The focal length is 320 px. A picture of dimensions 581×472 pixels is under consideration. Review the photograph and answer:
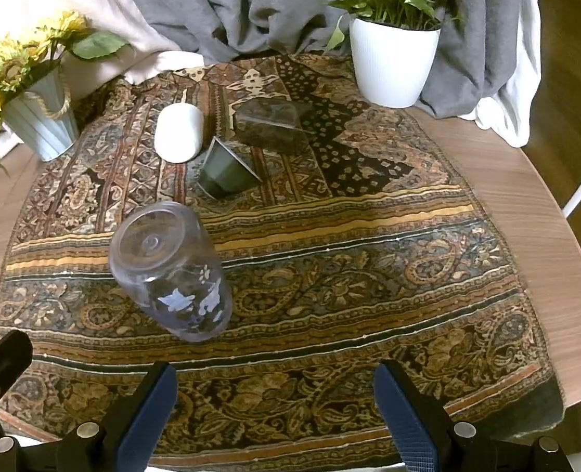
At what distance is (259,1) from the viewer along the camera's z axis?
420mm

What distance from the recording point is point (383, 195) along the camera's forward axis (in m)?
0.36

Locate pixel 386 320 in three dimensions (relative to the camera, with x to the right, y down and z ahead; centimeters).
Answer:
(8.6, 7.4, 26.8)

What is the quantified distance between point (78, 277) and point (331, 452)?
1.037 feet

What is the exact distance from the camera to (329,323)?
10.62 inches

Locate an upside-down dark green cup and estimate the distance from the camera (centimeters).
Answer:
[228,171], 33.0 centimeters

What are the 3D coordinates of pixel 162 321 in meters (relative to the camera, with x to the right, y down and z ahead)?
(-0.090, 0.059, 0.205)

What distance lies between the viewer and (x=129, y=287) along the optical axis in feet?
0.56

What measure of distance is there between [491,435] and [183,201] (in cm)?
40.4

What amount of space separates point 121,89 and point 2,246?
0.40m

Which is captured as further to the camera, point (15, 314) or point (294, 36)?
point (294, 36)

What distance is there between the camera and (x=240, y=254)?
317 millimetres

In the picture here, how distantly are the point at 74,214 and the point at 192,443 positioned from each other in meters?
0.34

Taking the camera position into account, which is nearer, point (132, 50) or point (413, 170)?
point (413, 170)

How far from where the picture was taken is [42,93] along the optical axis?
1.182 ft

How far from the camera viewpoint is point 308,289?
29.0 cm

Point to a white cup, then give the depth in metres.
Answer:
(178,132), 0.373 metres

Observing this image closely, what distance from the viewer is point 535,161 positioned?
404 mm

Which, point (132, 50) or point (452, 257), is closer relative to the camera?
point (452, 257)

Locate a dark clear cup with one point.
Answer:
(271, 123)
